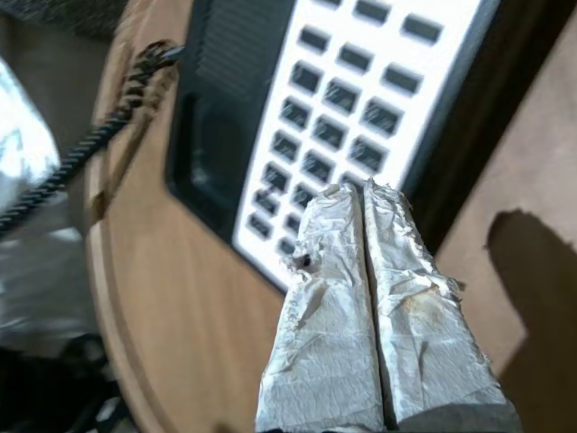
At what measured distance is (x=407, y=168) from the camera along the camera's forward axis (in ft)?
0.553

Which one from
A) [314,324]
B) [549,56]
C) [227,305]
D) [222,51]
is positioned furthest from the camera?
[227,305]

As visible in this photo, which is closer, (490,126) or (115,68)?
(490,126)

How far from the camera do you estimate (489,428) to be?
64 millimetres

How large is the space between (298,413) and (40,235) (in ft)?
1.976

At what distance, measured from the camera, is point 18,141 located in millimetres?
520

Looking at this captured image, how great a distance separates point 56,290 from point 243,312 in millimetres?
443

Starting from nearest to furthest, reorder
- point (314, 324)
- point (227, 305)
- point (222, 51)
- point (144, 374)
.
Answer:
point (314, 324) → point (222, 51) → point (227, 305) → point (144, 374)

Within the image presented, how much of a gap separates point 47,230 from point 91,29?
0.243 m

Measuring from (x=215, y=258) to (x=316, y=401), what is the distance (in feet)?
0.786

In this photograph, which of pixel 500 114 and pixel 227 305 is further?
pixel 227 305

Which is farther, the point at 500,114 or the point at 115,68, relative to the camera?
the point at 115,68

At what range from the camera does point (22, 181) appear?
53.7 cm

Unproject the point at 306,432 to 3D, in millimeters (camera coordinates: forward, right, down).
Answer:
(65, 2, 29)

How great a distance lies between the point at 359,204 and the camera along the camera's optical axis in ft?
0.358

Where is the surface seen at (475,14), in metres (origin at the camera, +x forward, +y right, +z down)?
(0.147, 0.057, -0.061)

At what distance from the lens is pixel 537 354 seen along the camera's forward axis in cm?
18.0

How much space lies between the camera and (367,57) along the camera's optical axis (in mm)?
175

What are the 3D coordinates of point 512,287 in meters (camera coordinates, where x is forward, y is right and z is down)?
(0.186, 0.088, 0.028)

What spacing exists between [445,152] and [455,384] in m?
0.113

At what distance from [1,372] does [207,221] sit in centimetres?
39.3

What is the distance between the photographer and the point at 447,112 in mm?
157

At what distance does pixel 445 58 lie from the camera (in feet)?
0.507
